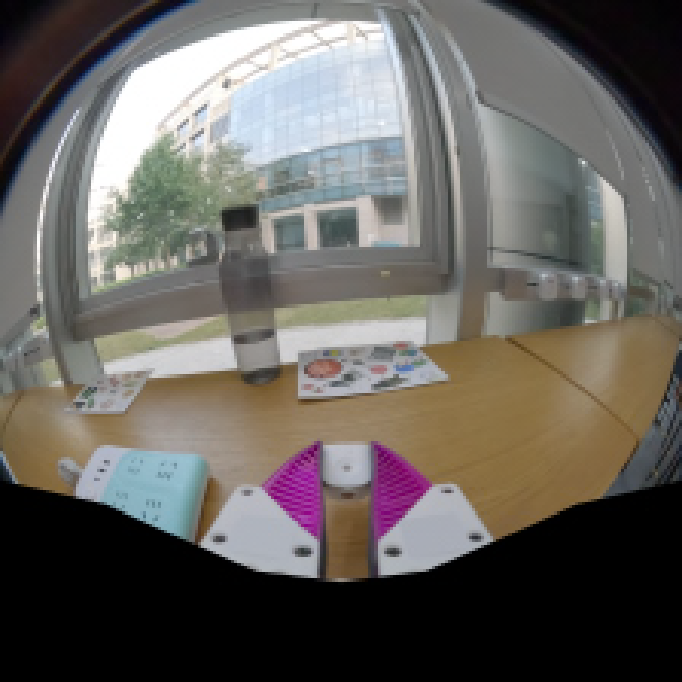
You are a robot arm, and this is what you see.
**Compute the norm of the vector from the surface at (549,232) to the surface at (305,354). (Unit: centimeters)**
roughly 130.9cm

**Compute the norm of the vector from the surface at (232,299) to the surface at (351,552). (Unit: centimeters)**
roughly 32.1cm

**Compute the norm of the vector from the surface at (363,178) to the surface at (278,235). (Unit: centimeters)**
roughly 20.7cm

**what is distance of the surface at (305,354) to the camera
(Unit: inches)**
Approximately 18.0in.

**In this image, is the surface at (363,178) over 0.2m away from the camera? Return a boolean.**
true

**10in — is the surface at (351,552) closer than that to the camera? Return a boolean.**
true

